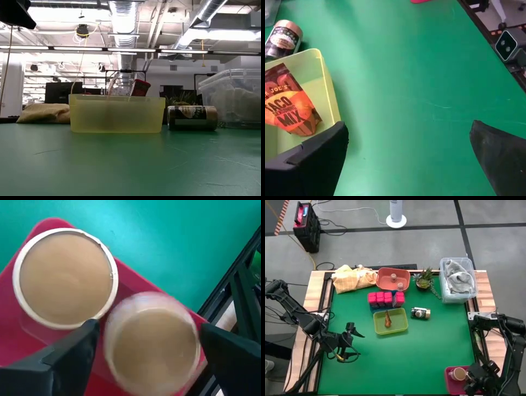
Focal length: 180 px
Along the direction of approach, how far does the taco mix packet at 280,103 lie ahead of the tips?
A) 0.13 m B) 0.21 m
A
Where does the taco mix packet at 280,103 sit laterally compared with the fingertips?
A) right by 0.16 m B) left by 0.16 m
B
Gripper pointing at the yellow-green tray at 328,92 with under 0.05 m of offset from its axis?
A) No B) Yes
A
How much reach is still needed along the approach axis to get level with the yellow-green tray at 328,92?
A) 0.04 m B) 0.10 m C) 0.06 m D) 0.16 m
D
